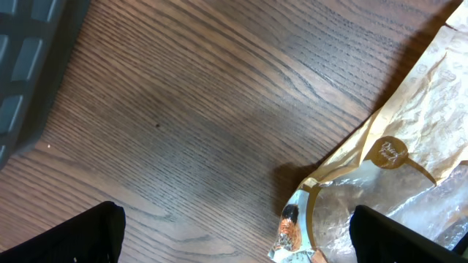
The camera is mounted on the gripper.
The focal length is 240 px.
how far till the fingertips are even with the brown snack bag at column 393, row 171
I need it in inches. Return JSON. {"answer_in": 2.4}
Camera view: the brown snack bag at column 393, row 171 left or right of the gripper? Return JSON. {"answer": "right"}
